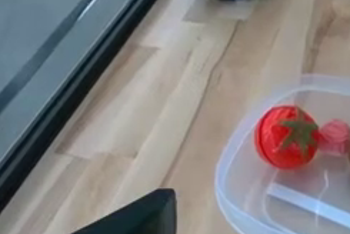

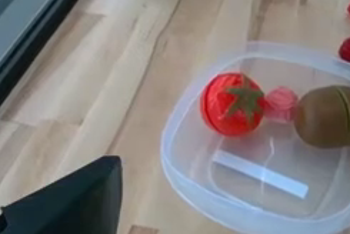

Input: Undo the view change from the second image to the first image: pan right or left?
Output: Right.
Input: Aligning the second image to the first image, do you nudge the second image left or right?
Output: Right.
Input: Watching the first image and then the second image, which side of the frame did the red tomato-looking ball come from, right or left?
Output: Right.
